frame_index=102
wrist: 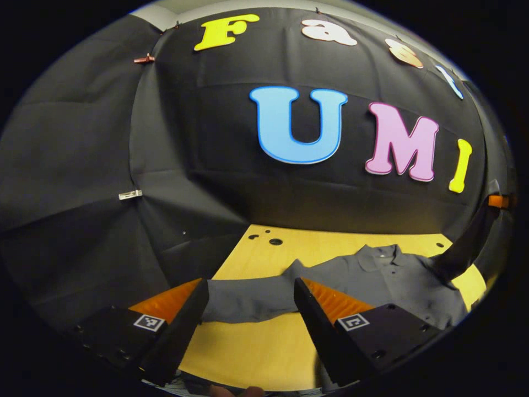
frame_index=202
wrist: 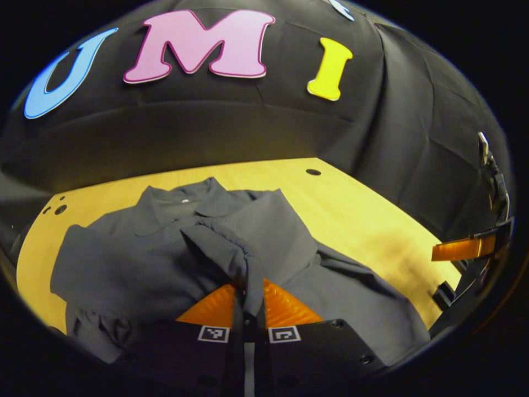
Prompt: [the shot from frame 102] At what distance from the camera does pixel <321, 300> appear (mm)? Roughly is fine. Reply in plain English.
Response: Pixel <321, 300> lies at roughly 101 mm from the camera.

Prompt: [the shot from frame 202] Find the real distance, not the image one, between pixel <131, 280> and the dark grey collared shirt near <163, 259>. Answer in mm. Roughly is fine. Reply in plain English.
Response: From pixel <131, 280> to the dark grey collared shirt near <163, 259> it is 64 mm.

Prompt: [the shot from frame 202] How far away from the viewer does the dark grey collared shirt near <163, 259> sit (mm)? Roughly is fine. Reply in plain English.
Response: The depth at the dark grey collared shirt near <163, 259> is 211 mm.

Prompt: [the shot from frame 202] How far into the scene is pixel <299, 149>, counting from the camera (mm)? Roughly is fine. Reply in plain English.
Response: Pixel <299, 149> appears at a camera distance of 616 mm.

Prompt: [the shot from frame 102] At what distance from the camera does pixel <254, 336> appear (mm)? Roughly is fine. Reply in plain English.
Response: The distance between the lens and pixel <254, 336> is 250 mm.

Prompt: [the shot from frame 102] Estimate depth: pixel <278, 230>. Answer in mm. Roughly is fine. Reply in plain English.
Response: From the lens, pixel <278, 230> is about 744 mm away.

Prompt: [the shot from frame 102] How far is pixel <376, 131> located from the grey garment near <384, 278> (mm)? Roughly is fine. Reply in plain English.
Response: The segment joining pixel <376, 131> and the grey garment near <384, 278> has a length of 555 mm.

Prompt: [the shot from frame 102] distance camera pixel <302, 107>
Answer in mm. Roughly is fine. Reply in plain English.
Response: The depth at pixel <302, 107> is 514 mm.

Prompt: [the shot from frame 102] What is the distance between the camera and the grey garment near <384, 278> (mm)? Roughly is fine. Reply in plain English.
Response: Relative to the camera, the grey garment near <384, 278> sits at a depth of 399 mm.

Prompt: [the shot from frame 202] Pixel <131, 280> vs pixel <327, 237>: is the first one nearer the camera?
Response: yes

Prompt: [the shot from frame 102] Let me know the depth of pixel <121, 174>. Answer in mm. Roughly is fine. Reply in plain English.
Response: Pixel <121, 174> lies at roughly 463 mm from the camera.

